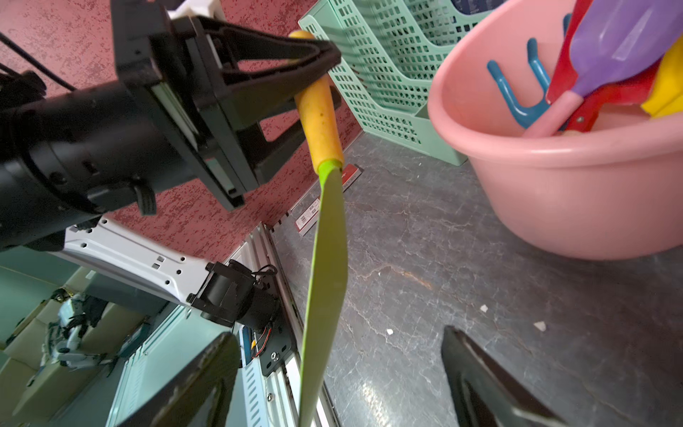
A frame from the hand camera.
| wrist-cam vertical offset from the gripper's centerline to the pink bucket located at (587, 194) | 2.7 cm up. |
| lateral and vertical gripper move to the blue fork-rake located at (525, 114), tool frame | 19.6 cm right and 5.8 cm up. |
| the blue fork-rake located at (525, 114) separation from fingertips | 29.0 cm. |
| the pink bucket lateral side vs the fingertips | Right. |
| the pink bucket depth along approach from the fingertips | 7.9 cm. |
